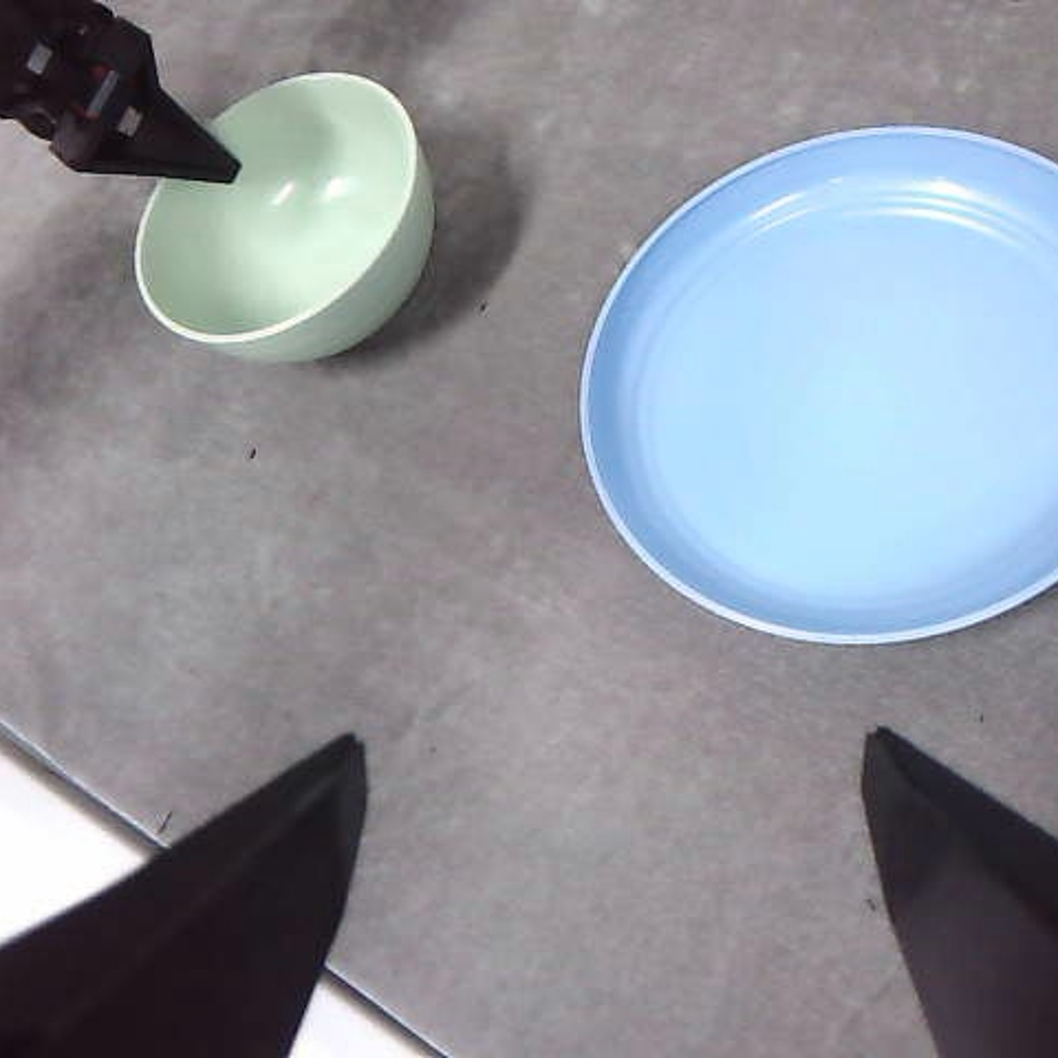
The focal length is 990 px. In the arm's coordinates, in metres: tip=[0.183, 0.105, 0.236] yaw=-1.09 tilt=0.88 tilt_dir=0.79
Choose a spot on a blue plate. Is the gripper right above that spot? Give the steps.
Blue plate: at (882, 384)
Spot straight below the gripper: (847, 914)
Offset right in the image ≈ 0.031 m
Offset up in the image ≈ 0.179 m
Image right, in the arm's axes = (cos(yaw), sin(yaw)) = (cos(-1.09), sin(-1.09)) = (0.462, -0.887)
Image up, in the arm's axes = (-sin(yaw), cos(yaw)) = (0.887, 0.462)
Move = offset right × image right + offset up × image up = 0.031 × (0.462, -0.887) + 0.179 × (0.887, 0.462) = (0.173, 0.055) m
Goal = tip + move = (0.183, 0.105) + (0.173, 0.055) = (0.356, 0.160) m
Length of the move = √(0.173² + 0.055²) = 0.182 m
Lined up (within 0.02 m)? 0.182 ≥ 0.02, so no
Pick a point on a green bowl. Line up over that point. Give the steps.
Green bowl: at (274, 265)
Spot straight below the gripper: (847, 914)
Offset right in the image ≈ -0.234 m
Offset up in the image ≈ 0.288 m
Image right, in the arm's axes = (cos(yaw), sin(yaw)) = (cos(-1.09), sin(-1.09)) = (0.462, -0.887)
Image up, in the arm's axes = (-sin(yaw), cos(yaw)) = (0.887, 0.462)
Move = offset right × image right + offset up × image up = -0.234 × (0.462, -0.887) + 0.288 × (0.887, 0.462) = (0.147, 0.341) m
Goal = tip + move = (0.183, 0.105) + (0.147, 0.341) = (0.330, 0.446) m
Length of the move = √(0.147² + 0.341²) = 0.371 m
Lined up to begin with (within 0.02 m)? 0.371 ≥ 0.02, so no
